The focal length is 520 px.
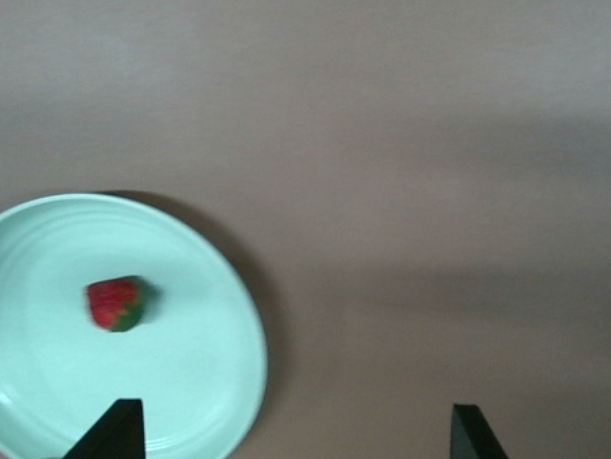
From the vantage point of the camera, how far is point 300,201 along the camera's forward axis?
31.4cm

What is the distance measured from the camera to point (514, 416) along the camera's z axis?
33.9 cm

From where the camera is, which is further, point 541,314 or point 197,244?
point 541,314

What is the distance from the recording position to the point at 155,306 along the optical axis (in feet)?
1.091

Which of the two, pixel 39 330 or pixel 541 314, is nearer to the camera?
pixel 541 314

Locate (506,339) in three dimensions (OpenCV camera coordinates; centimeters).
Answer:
(12.9, 7.1, 32.6)

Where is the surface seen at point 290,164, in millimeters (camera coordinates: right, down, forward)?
(-9, -38, 309)

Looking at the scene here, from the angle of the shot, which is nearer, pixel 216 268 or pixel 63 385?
pixel 216 268

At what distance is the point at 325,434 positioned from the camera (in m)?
0.351

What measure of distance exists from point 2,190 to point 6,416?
0.148m

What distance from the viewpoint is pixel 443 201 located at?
12.10 inches

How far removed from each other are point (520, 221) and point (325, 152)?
12.4 centimetres

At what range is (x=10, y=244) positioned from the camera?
1.056 feet

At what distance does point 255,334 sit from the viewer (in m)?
0.310

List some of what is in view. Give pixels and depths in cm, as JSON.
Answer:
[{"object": "pale mint plate", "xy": [4, 378], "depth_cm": 34.7}]

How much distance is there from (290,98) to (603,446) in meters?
0.308

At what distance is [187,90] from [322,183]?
94 mm

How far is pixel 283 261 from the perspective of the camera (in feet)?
1.063
